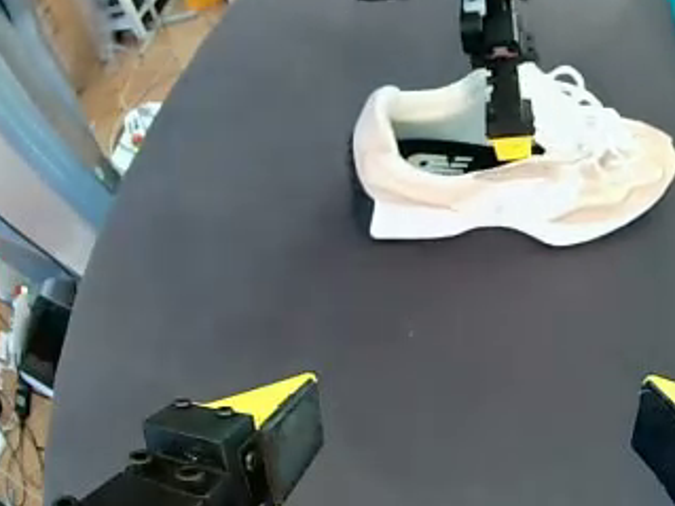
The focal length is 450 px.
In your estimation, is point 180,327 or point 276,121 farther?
point 276,121

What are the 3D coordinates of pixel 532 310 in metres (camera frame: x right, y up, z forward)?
(0.153, -0.048, 0.329)

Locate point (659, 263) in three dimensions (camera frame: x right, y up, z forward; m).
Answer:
(0.278, -0.014, 0.317)

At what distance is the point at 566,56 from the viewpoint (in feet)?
1.407

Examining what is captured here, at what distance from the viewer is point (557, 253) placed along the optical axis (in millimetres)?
342

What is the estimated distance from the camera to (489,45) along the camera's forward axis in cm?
18.9

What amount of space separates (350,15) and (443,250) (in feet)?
1.119

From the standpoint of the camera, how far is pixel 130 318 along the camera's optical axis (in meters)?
0.399

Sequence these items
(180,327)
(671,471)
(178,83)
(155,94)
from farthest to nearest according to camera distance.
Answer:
(155,94), (178,83), (180,327), (671,471)

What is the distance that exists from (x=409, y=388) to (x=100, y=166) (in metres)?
0.741

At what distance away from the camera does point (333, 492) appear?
1.012ft

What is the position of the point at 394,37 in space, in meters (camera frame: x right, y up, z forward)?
(0.055, 0.253, 0.481)

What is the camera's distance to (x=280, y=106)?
465 mm

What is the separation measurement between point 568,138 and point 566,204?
5.4cm

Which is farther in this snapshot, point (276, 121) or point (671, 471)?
point (276, 121)

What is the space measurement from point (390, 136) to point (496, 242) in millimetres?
137

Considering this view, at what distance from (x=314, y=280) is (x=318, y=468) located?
0.153m

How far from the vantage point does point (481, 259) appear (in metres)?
0.355

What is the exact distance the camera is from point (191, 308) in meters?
0.390

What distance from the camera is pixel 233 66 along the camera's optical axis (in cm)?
50.9

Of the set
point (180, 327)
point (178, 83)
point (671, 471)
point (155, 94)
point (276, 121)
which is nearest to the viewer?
point (671, 471)

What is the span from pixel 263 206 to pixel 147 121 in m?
0.829

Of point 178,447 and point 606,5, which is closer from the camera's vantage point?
point 178,447
